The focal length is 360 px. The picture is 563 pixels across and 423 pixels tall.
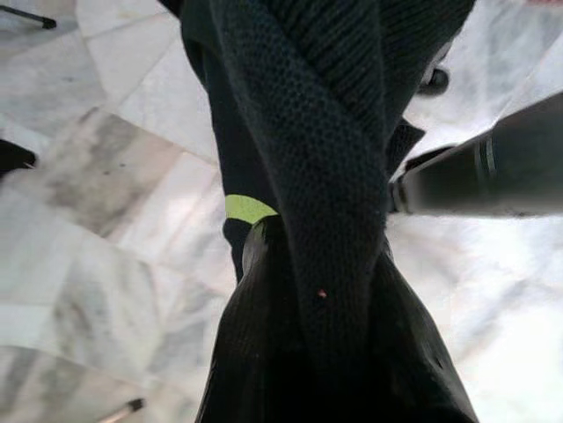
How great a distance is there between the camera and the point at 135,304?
0.878 metres

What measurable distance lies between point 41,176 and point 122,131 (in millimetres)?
260

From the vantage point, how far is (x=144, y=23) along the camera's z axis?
908 mm

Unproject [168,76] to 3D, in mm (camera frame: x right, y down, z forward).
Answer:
(-287, -345, 890)

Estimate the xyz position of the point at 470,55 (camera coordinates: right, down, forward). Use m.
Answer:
(0.412, -0.347, 0.770)

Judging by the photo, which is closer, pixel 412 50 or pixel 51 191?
pixel 412 50

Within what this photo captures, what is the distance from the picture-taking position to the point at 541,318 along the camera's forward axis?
0.698m

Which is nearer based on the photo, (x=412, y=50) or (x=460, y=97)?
(x=412, y=50)

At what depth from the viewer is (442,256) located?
73.9cm

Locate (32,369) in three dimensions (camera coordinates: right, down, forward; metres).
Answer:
(-0.650, 0.405, 0.920)

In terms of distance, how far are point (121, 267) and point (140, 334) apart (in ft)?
0.562

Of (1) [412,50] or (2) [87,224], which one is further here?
(2) [87,224]

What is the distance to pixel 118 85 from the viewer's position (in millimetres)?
912

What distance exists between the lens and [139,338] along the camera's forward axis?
2.859 ft

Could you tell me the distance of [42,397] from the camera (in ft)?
2.986

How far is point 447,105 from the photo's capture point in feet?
2.522

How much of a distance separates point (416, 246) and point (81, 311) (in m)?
0.832

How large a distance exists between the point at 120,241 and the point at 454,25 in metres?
0.941

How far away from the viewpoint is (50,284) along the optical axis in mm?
922

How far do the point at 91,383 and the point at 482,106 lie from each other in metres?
1.133

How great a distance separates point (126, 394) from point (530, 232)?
0.991 metres
